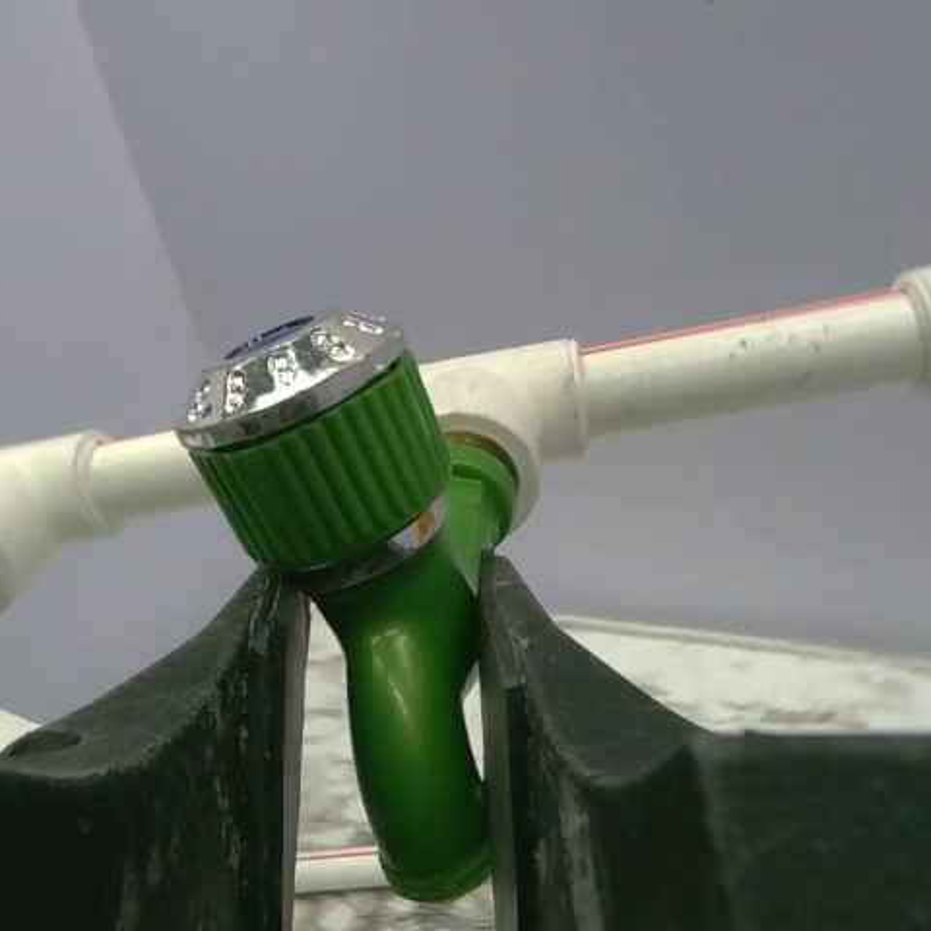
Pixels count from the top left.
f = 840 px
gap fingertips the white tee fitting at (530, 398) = 0.088 meters
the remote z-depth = not found
